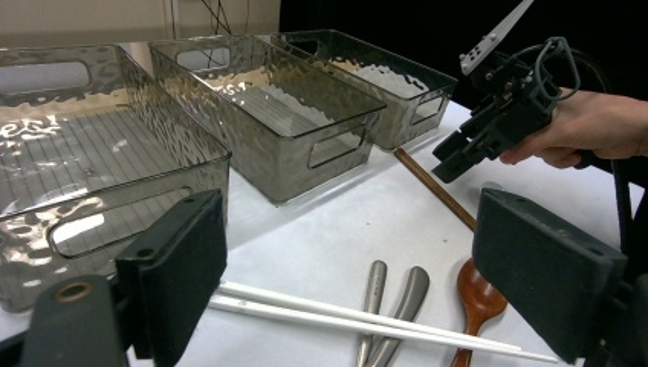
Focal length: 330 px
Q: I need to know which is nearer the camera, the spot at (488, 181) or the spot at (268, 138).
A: Looks like the spot at (268, 138).
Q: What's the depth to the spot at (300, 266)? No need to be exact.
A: The spot at (300, 266) sits about 27 centimeters away.
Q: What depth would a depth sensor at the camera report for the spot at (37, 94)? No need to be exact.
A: I'd estimate 35 centimeters.
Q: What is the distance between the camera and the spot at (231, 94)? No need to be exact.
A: Roughly 49 centimeters from the viewpoint.
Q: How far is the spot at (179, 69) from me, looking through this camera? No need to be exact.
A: Roughly 36 centimeters.
